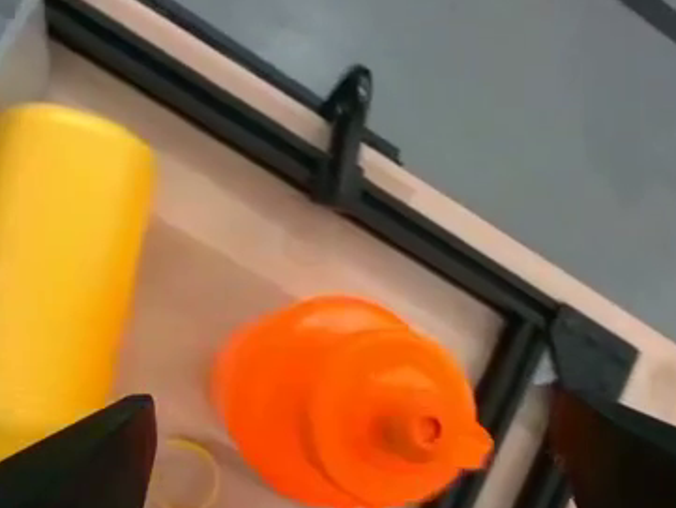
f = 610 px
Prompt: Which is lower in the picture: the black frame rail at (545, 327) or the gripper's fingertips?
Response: the gripper's fingertips

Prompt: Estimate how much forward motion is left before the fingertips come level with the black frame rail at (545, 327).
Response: 23.3 centimetres

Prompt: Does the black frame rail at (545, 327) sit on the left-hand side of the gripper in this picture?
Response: no

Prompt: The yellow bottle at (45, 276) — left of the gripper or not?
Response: yes

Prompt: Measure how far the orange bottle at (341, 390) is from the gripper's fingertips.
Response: 4.4 centimetres

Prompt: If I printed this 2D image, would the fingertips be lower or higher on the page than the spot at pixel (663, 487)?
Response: higher

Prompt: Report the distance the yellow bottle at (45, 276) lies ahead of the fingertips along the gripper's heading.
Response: 14.0 centimetres

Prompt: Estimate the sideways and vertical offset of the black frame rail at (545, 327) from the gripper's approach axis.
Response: right by 12.3 centimetres and down by 7.0 centimetres

